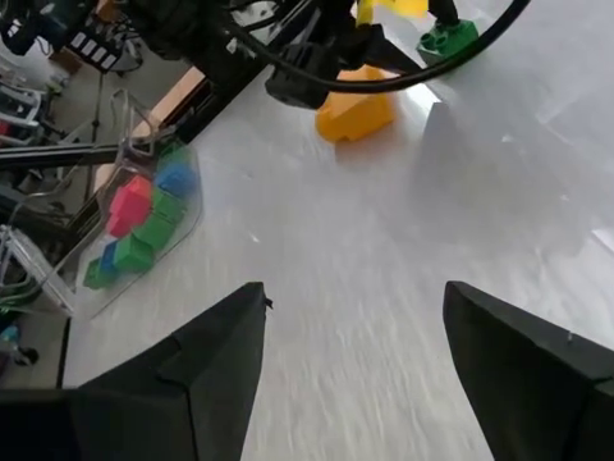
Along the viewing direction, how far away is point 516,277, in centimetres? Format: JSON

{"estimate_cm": 22.5}

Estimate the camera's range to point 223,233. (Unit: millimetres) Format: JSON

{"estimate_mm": 423}

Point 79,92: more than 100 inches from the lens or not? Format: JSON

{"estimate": true}

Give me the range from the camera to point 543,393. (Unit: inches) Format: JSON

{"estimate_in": 2.6}

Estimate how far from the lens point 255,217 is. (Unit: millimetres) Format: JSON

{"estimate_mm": 401}

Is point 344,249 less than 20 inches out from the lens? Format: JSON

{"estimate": true}

